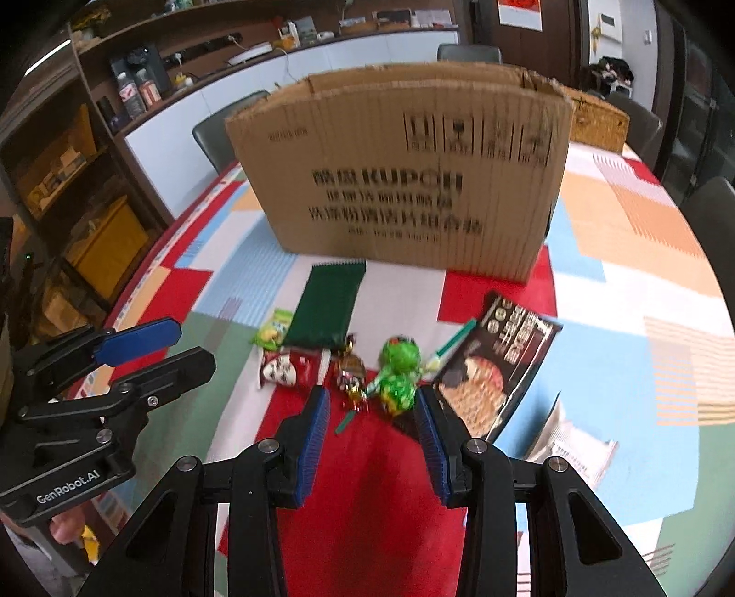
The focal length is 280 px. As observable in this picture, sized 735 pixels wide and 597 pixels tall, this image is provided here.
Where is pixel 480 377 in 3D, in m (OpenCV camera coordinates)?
(0.065, 0.037, 0.158)

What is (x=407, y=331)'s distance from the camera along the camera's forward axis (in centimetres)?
20.2

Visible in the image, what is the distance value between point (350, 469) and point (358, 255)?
0.555ft

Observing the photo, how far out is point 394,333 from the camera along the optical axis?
0.203 meters

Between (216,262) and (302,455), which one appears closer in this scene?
(302,455)

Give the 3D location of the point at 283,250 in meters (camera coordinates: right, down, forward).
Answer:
(-0.091, -0.068, 0.278)

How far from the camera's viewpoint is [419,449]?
156 mm

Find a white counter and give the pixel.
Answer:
(294, 69)

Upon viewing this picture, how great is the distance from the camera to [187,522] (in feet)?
0.136

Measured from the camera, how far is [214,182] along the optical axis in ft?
1.449

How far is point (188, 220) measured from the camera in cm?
37.5

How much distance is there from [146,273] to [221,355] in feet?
0.823

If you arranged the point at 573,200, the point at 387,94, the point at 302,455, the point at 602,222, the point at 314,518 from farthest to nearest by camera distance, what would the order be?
1. the point at 573,200
2. the point at 602,222
3. the point at 314,518
4. the point at 387,94
5. the point at 302,455

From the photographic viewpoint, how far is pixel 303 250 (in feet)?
0.845

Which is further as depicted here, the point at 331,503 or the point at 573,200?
the point at 573,200

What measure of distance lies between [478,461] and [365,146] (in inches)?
6.54

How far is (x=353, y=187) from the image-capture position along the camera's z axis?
0.581 feet

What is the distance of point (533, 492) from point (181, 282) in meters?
0.374
